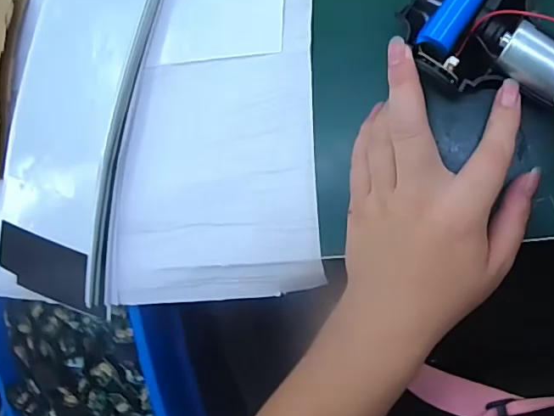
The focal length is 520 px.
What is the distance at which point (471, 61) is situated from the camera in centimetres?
27.6

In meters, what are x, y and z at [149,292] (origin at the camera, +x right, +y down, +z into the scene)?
(-0.097, 0.060, 0.374)

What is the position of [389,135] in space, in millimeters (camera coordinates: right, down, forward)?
(60, -39, 273)

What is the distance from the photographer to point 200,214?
0.35 m

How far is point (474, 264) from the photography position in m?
0.27

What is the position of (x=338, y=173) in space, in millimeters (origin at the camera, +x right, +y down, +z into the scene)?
(39, -22, 327)

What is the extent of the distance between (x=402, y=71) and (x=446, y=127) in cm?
6.1

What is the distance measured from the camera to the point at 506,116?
0.880 ft

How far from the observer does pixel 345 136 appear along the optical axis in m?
0.32

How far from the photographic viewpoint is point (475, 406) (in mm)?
363

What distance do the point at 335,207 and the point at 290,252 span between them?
0.04 meters

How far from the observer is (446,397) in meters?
0.37

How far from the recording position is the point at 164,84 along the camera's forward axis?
35.9cm

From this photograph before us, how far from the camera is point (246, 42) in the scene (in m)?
0.34
